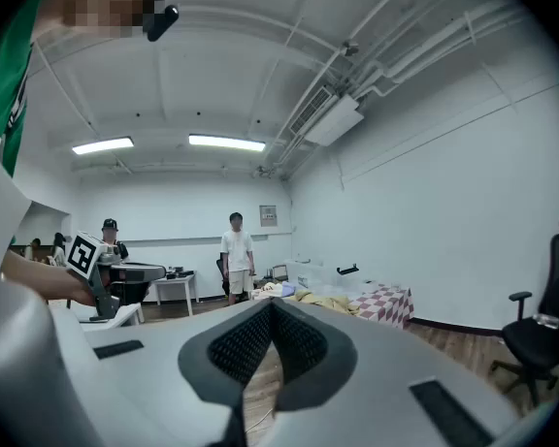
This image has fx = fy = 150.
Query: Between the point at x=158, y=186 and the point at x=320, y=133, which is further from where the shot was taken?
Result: the point at x=158, y=186
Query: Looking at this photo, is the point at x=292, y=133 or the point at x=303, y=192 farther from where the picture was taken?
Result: the point at x=303, y=192
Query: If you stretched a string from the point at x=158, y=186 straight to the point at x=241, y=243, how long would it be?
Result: 8.2 ft
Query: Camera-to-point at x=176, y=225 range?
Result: 9.2 ft
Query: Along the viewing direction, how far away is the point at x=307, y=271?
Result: 3.3 ft
